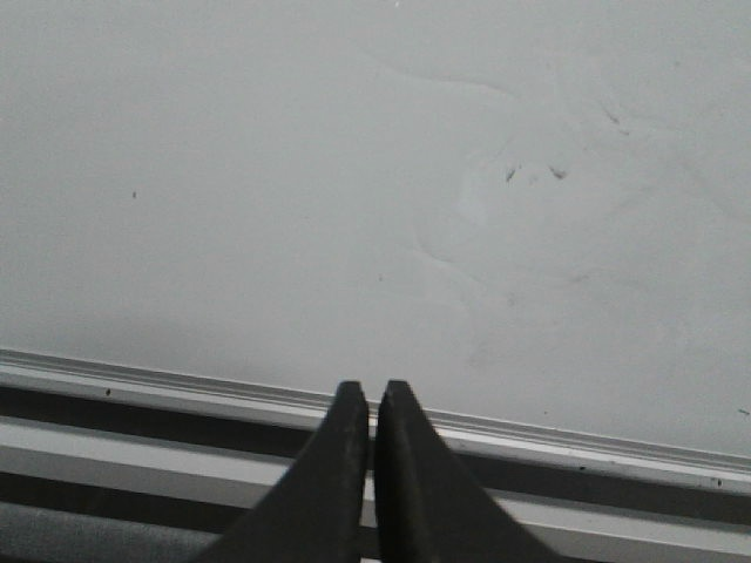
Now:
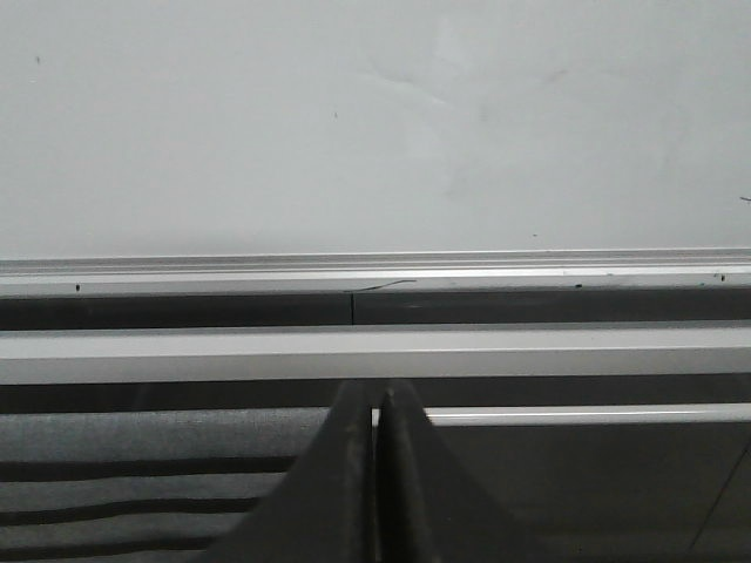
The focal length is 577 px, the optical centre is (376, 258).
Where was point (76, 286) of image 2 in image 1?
[107, 392]
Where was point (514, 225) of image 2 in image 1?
[527, 400]
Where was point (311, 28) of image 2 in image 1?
[373, 208]
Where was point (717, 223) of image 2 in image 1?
[717, 430]
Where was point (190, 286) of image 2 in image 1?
[213, 408]
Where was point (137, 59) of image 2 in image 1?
[219, 208]
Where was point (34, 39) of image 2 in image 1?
[135, 179]
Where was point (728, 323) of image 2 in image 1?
[721, 526]
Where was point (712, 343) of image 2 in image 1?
[705, 544]
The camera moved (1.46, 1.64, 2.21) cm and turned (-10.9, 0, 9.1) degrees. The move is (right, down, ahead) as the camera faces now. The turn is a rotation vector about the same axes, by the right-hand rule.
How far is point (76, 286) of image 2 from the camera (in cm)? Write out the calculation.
Match in image 1: (107, 392)
Lens distortion: small
Without the rotation = (107, 392) rotated by (10.9, 0, -9.1) degrees = (131, 320)
Parallax in x = 131 - 76 = 55 px
Pixels from centre = 131 - 376 = -245 px
Depth = (focal length * move right - pixels from centre * move ahead) / parallax = (577 * 1.46 - (-245) * 2.21) / 55 = (842.42 - (-541.45)) / 55 = 1383.87 / 55 = 25.2 cm
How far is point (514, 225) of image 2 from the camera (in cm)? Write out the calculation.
Match in image 1: (527, 400)
Lens distortion: small
Without the rotation = (527, 400) rotated by (10.9, 0, -9.1) degrees = (535, 263)
Parallax in y = 263 - 225 = 38 px
Pixels from centre = 263 - 258 = 5 px
Depth = (focal length * move down - pixels from centre * move ahead) / parallax = (577 * 1.64 - 5 * 2.21) / 38 = (946.28 - 11.05) / 38 = 935.23 / 38 = 24.6 cm
